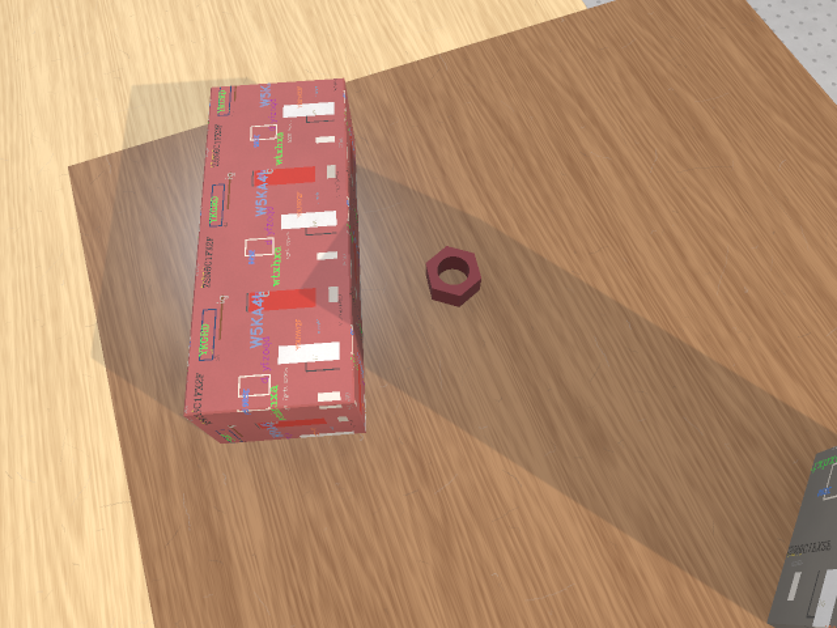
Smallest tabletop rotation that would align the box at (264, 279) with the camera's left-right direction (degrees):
86 deg
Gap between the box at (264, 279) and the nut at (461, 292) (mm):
35 millimeters
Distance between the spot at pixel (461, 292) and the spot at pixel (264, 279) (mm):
96 millimeters
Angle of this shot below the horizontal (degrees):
66 deg
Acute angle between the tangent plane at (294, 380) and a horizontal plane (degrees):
0 deg
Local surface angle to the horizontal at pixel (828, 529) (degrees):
90 deg
